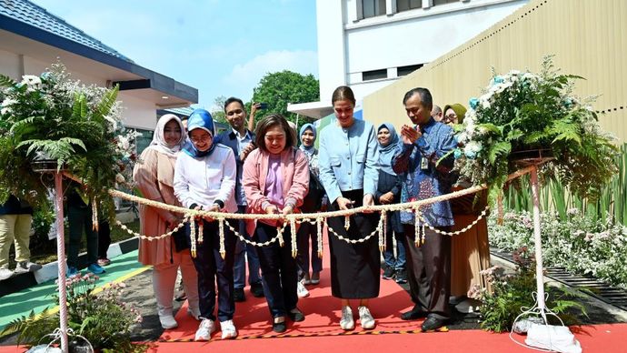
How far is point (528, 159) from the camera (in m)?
3.25
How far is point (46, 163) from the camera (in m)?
3.11
